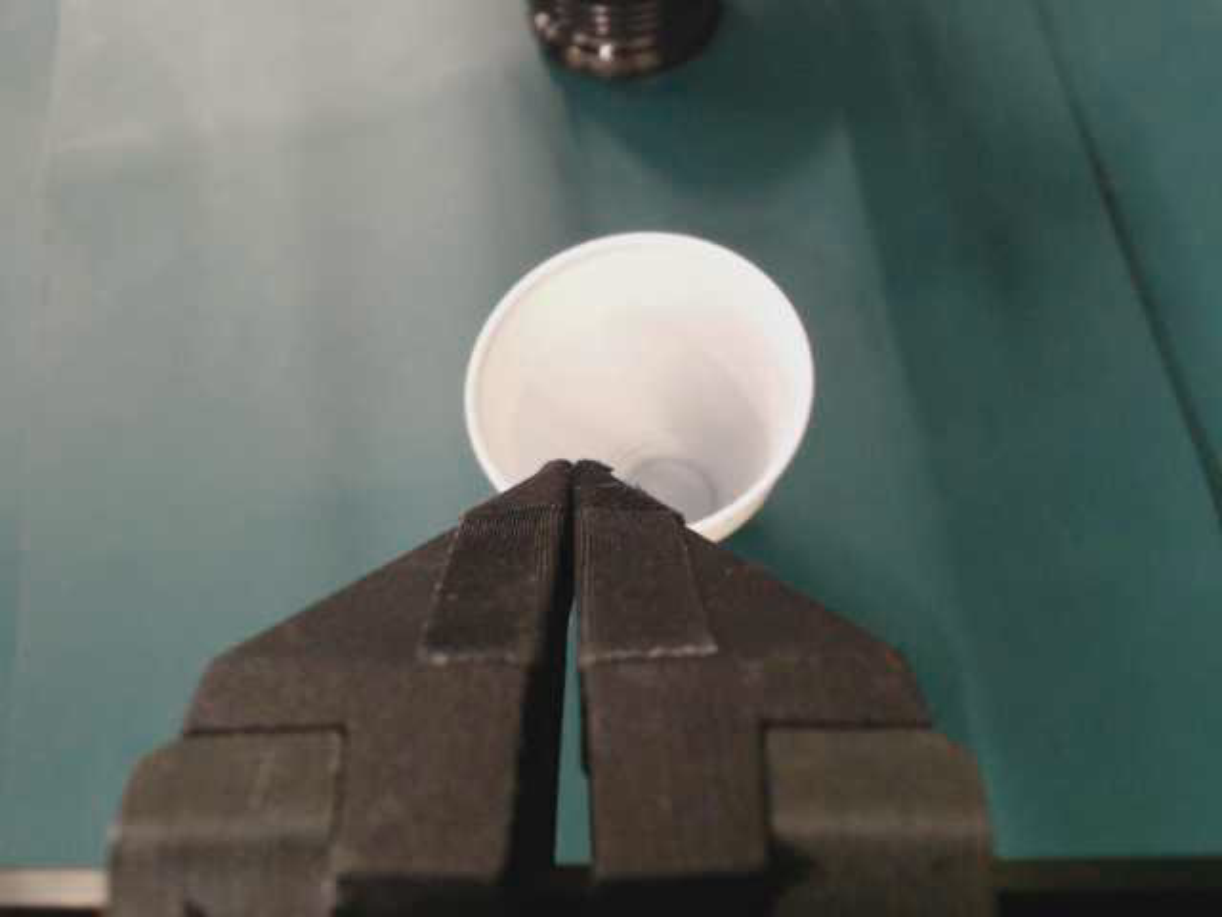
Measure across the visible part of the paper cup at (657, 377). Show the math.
True size ≈ 8.1 cm
Edges: (478, 335), (811, 413)
Size in the image = √((811 - 478)² + (413 - 335)²) = 342 px
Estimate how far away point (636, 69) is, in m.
0.403
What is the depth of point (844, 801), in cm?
7.7
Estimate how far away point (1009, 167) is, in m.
0.373
